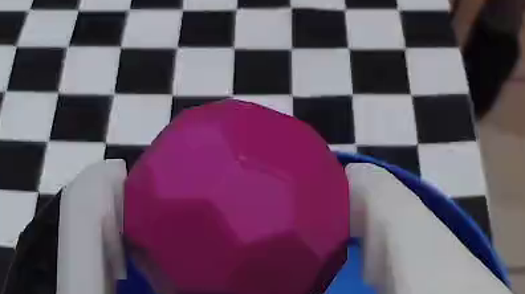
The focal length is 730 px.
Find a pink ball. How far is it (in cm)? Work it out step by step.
Location: (239, 192)
Edges: (125, 213), (348, 213)
Size in the image = 348 − 125 = 223 px
Actual size ≈ 3.6 cm
Distance = focal length × actual size / size in the image = 730 × 3.6 / 223 = 11.8 cm
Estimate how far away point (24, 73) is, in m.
0.247
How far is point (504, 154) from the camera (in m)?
1.016
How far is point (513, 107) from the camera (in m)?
1.074
